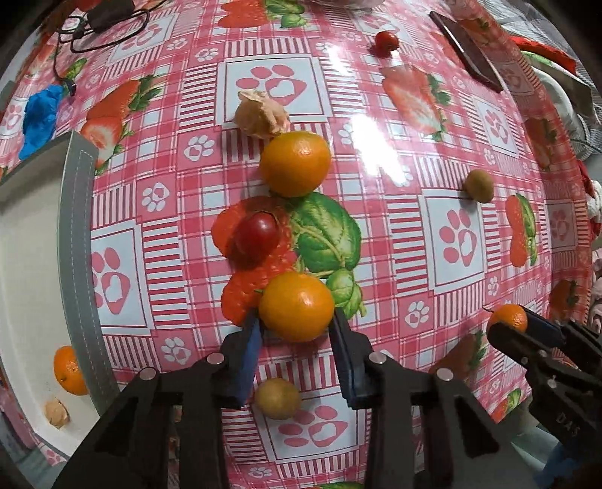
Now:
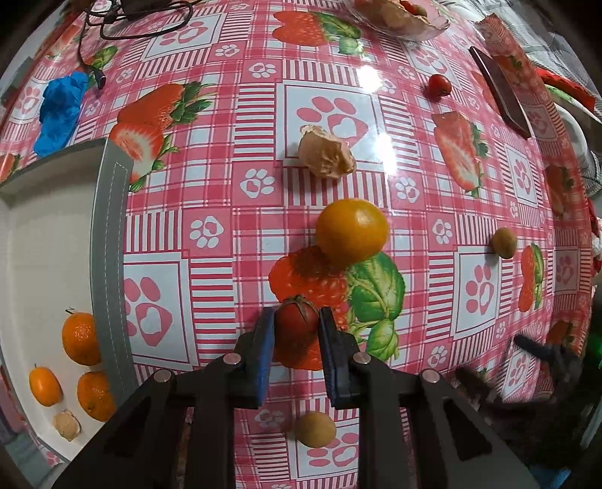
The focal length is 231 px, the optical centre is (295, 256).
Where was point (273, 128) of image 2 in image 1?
[214, 100]
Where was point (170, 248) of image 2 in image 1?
[127, 217]
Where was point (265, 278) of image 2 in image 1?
[208, 233]
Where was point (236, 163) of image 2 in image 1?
[181, 134]
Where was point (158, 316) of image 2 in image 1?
[119, 283]
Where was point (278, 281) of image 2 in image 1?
[220, 234]
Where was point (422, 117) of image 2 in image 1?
[368, 71]
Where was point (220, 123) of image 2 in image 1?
[168, 104]
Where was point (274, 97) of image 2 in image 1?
[215, 74]
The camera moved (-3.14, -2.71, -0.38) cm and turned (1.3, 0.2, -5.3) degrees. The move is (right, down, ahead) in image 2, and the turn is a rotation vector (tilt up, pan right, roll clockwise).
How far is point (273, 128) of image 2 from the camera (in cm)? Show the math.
Match in image 1: (214, 100)
Lens distortion: too large to triangulate
Depth ≈ 12.8 cm
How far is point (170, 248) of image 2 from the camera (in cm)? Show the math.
Match in image 1: (127, 217)
Lens distortion: too large to triangulate
Depth ≈ 12.0 cm
